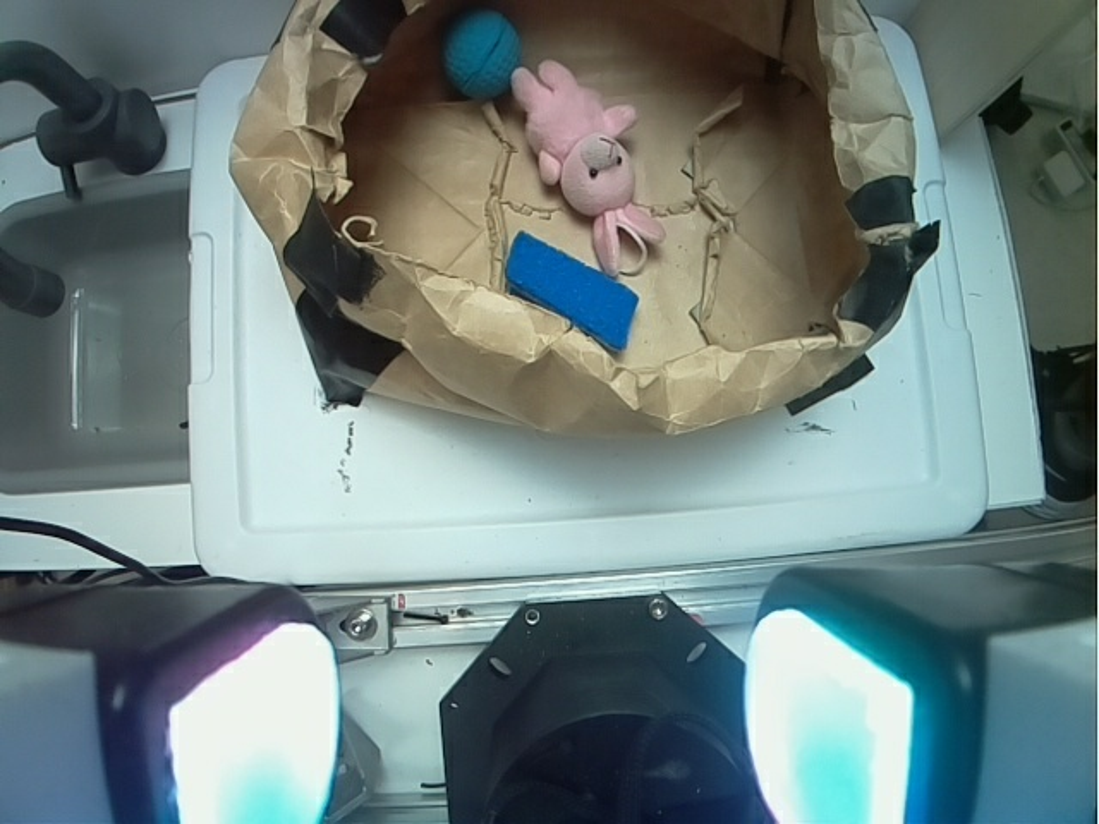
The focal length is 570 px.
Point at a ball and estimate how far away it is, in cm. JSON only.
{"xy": [483, 42], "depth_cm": 27.4}
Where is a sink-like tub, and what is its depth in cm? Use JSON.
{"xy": [109, 244], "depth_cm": 31.1}
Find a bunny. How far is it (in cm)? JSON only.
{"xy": [574, 133], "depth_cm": 27.7}
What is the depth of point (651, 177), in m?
0.292
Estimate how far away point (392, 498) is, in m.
0.284
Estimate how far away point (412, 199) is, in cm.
30.0
